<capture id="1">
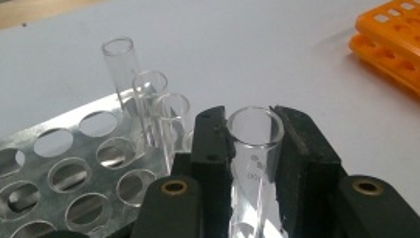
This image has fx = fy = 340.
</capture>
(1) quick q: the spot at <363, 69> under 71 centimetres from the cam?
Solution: yes
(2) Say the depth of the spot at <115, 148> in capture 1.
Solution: about 16.9 centimetres
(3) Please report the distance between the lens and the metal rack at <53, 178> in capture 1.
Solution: about 15.6 centimetres
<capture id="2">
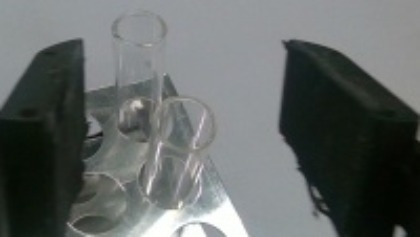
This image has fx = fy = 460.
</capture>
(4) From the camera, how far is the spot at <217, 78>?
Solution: about 26.6 centimetres
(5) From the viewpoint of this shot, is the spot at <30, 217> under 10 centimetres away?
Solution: yes
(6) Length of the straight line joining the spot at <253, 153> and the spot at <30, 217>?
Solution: about 17.1 centimetres
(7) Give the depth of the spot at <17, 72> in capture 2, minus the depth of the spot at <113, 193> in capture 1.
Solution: 8.7 centimetres
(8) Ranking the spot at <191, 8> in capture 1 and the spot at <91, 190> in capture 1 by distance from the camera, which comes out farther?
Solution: the spot at <191, 8> in capture 1
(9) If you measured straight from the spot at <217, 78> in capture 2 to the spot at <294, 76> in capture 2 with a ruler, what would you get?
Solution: about 16.3 centimetres
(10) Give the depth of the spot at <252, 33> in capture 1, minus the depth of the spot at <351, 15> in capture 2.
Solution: 5.9 centimetres
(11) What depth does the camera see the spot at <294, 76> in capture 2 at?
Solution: about 10.5 centimetres
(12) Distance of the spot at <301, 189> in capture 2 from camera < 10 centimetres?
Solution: no
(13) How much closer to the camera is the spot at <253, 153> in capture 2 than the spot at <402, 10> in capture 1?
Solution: 9.1 centimetres
